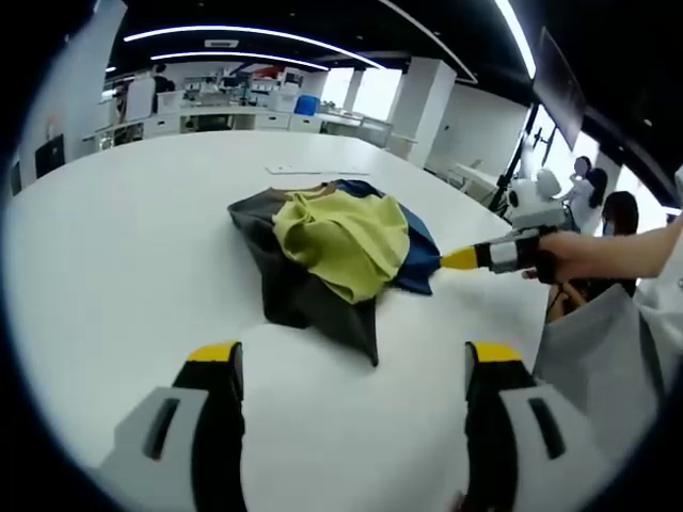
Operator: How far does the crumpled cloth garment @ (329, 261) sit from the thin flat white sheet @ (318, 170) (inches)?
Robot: approx 15.2 inches
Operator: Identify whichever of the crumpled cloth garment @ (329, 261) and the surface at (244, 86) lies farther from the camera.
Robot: I think the surface at (244, 86).
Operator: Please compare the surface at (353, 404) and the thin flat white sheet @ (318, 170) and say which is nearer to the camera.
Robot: the surface at (353, 404)
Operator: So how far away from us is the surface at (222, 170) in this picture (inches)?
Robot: Looks like 16.5 inches.
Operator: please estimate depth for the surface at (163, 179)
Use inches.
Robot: Looks like 13.0 inches.
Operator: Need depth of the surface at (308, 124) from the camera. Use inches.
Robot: I'd say 88.7 inches.
